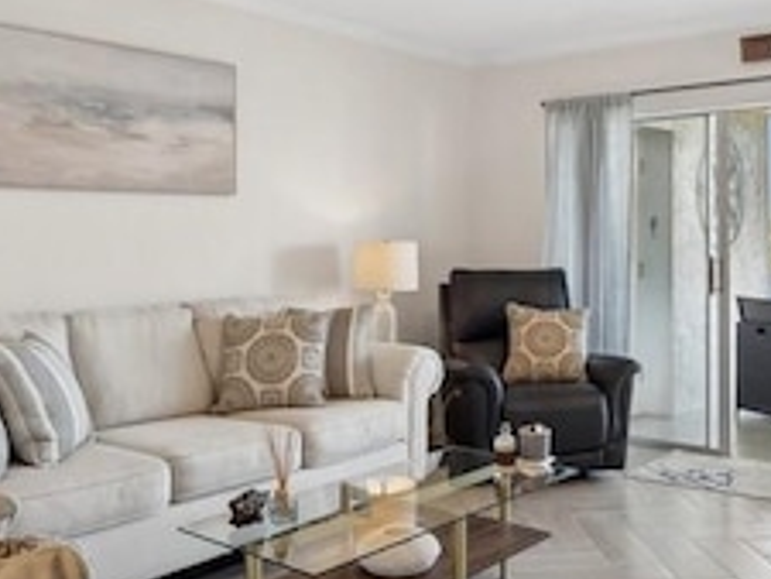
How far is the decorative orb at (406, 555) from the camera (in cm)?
274.0
